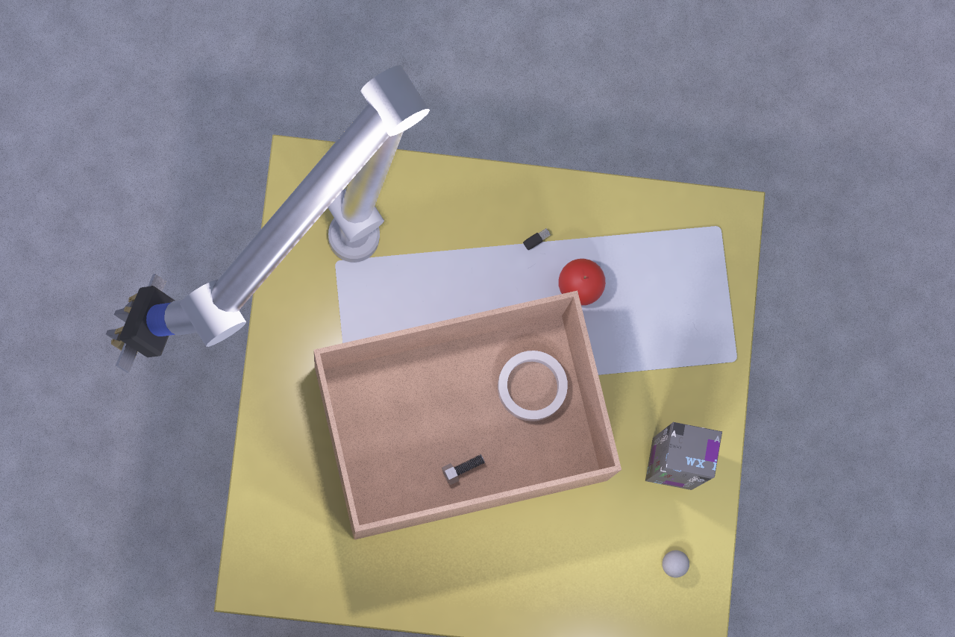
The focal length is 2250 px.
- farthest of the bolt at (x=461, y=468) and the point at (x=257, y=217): The point at (x=257, y=217).
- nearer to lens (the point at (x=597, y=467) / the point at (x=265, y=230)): The point at (x=265, y=230).
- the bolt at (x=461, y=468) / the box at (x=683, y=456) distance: 0.3 meters.
